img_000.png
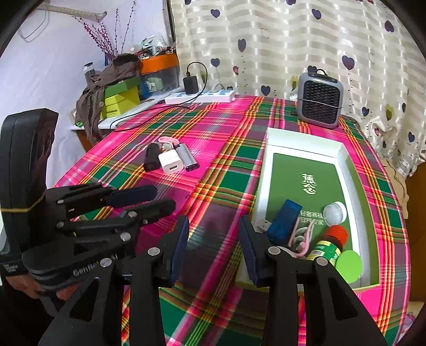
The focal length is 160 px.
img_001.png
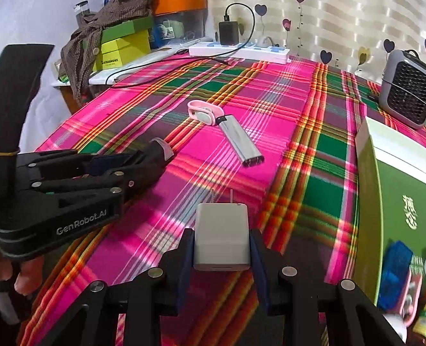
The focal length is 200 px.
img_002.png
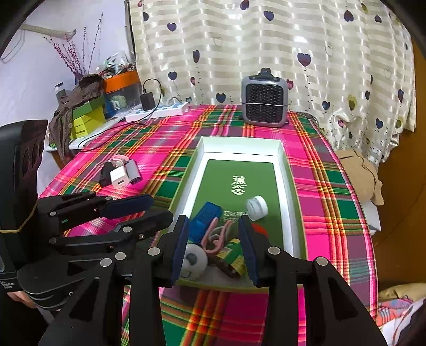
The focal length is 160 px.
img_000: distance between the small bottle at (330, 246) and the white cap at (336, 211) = 5.2 cm
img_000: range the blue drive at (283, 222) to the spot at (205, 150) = 19.2 cm
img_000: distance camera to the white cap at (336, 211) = 14.3 cm
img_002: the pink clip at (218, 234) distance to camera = 17.4 cm
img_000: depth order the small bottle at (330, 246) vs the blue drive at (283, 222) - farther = the blue drive
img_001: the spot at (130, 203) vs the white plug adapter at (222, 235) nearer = the white plug adapter at (222, 235)
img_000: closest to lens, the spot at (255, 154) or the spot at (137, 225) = the spot at (137, 225)
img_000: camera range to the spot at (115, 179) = 27.0 cm
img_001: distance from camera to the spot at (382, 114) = 24.5 cm
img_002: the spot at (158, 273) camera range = 6.6 cm
